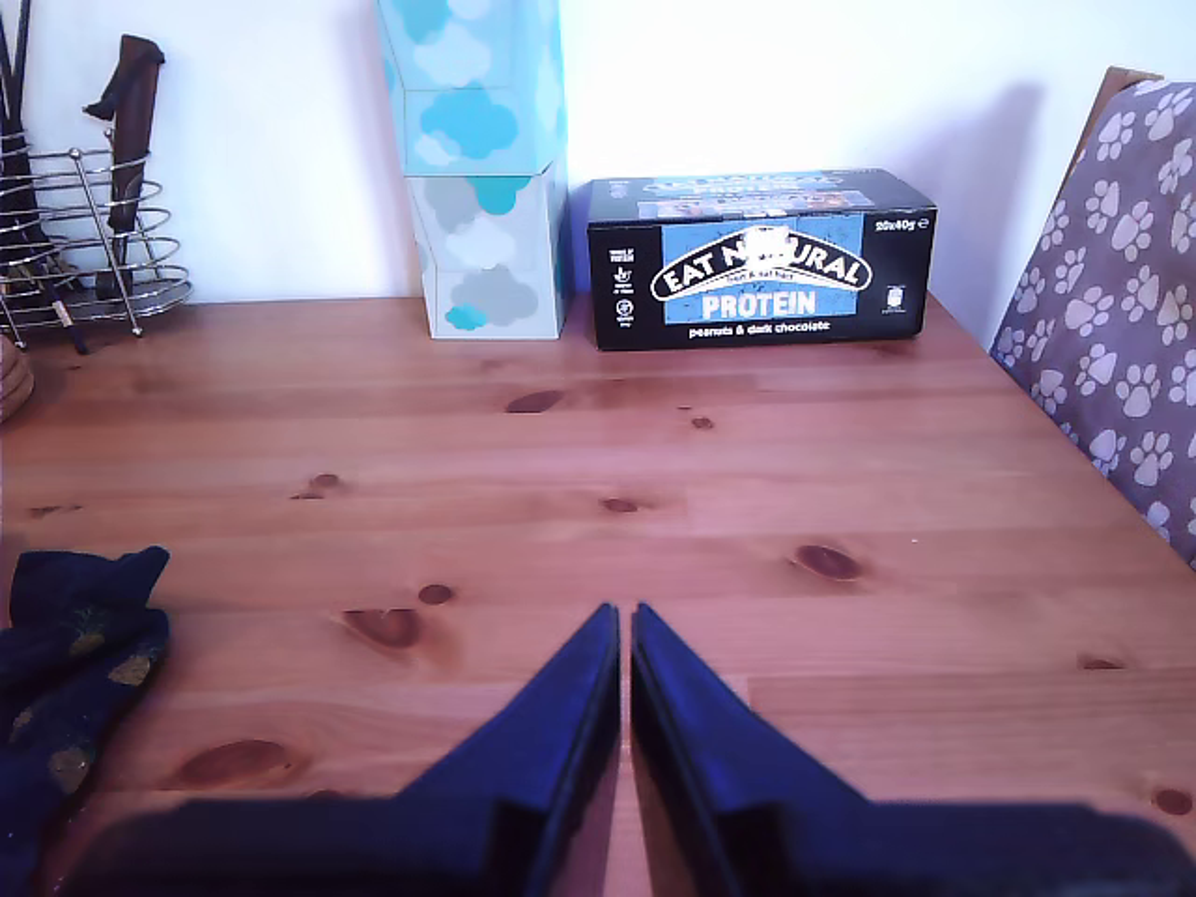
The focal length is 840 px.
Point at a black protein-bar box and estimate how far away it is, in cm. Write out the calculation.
Pixel: (804, 256)
Edges: (590, 266), (928, 251)
Span in pixels = √((928 - 590)² + (266 - 251)²) = 338 px
True span ≈ 22.9 cm
Distance = focal length × true span / span in pixels = 840 × 22.9 / 338 = 56.9 cm
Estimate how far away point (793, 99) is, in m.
0.659
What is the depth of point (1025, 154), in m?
0.679
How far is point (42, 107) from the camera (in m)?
0.658
